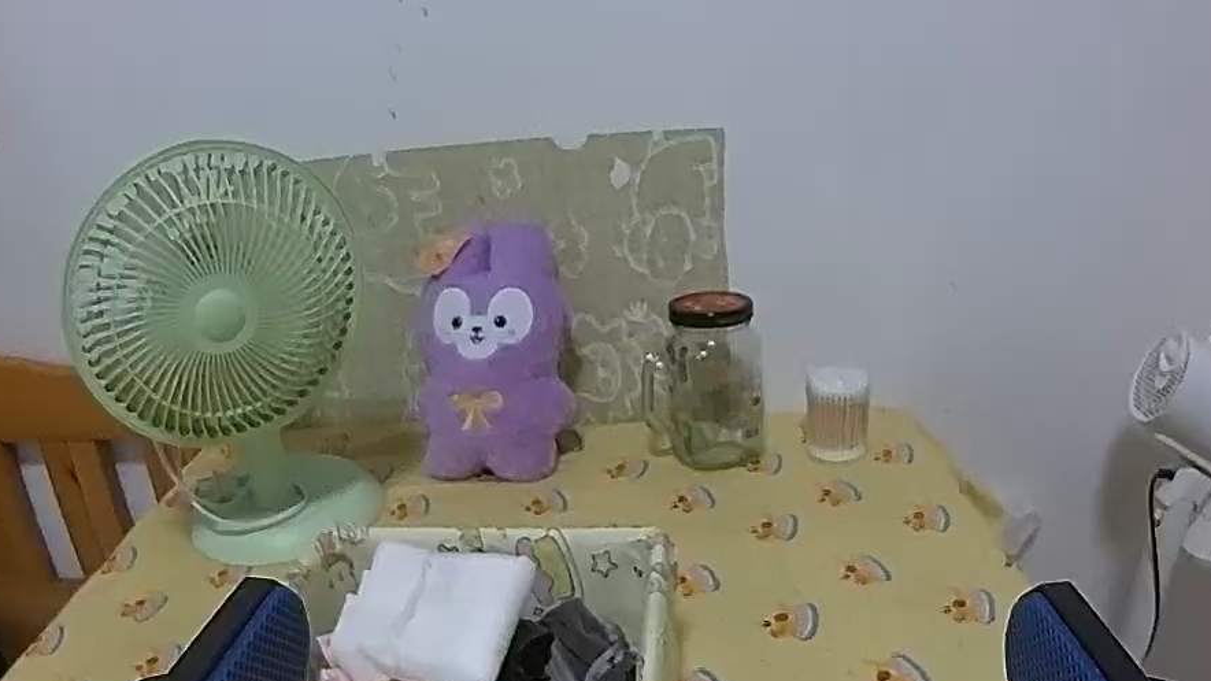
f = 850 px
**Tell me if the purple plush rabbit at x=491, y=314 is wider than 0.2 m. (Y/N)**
N

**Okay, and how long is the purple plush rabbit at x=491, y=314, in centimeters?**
22.4 cm

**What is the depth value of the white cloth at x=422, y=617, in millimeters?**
366 mm

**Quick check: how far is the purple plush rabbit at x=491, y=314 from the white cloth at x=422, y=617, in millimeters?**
378 mm

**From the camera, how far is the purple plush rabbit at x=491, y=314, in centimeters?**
71.0 cm

